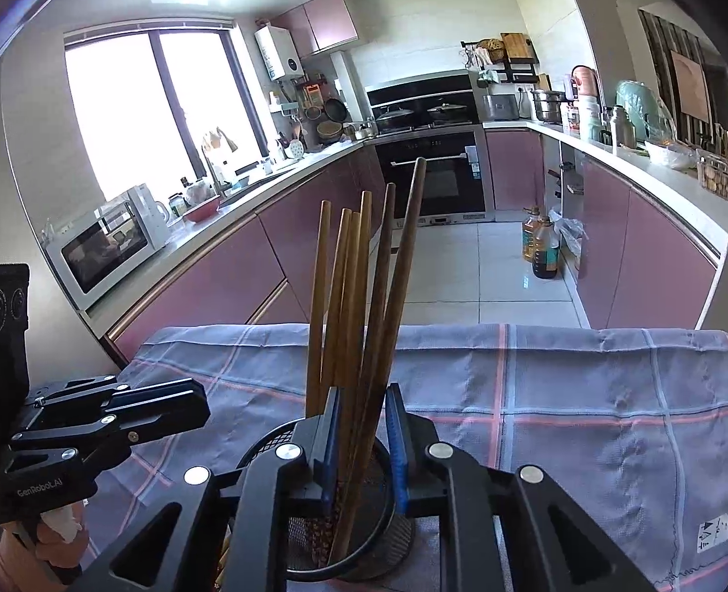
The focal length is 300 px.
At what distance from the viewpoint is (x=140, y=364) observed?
42.1 cm

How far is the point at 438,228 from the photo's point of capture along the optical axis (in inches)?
90.42

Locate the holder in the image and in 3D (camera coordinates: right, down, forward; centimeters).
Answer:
[398,530], at (2.1, 13.5, 13.4)

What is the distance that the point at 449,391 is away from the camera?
242 millimetres

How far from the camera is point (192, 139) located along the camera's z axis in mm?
1442

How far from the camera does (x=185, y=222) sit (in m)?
1.068

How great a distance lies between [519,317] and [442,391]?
124.3cm

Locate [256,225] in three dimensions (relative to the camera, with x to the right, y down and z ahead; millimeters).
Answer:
(-409, -277, 1080)

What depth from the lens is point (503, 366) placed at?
9.57 inches

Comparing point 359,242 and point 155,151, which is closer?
point 359,242

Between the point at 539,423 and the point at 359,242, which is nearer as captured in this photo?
the point at 359,242

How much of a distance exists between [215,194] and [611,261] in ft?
6.018

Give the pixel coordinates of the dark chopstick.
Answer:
[401,277]

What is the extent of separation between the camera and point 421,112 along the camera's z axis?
2.031 m

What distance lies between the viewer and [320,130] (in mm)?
2385

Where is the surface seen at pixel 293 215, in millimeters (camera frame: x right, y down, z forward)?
(-320, -376, 1322)

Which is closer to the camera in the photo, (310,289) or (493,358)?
(493,358)

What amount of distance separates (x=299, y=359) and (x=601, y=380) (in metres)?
0.314

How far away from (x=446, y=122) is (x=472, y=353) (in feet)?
7.237
